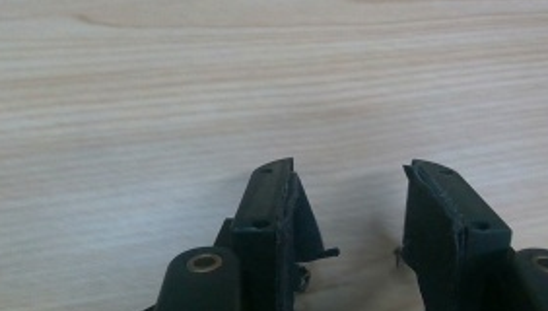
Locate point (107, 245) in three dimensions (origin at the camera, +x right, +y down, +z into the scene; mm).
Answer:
(-42, 23, 109)

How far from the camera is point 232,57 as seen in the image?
138 millimetres

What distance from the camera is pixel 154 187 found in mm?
117

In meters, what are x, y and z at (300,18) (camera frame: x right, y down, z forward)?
(0.009, -0.046, 0.146)

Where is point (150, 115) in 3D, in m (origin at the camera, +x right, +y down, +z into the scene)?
(-0.035, -0.011, 0.127)

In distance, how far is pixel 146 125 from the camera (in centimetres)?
12.6

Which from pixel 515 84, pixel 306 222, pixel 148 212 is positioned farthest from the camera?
pixel 515 84

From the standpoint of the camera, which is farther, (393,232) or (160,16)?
(160,16)

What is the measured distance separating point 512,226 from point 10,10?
0.17 metres

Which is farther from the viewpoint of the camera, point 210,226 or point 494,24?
point 494,24

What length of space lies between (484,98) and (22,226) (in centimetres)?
13.7

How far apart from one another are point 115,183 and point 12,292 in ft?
0.11

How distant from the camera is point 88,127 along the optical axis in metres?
0.13

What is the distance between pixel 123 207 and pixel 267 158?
0.04m

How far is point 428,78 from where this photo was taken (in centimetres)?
13.4

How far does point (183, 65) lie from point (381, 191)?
72 millimetres

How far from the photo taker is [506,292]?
64 millimetres

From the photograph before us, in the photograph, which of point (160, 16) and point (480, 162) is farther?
point (160, 16)

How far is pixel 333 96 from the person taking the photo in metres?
0.13

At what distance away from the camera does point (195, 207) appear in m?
0.11

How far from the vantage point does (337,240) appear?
0.11 m

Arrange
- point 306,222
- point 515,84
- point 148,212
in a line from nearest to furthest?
1. point 306,222
2. point 148,212
3. point 515,84
